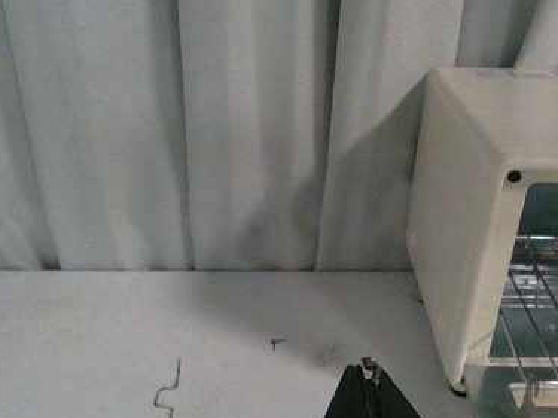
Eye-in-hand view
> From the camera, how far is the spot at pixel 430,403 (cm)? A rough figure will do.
42 centimeters
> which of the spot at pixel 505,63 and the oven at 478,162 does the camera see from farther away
the spot at pixel 505,63
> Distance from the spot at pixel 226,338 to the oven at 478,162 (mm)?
254 millimeters
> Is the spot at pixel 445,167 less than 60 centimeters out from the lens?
yes
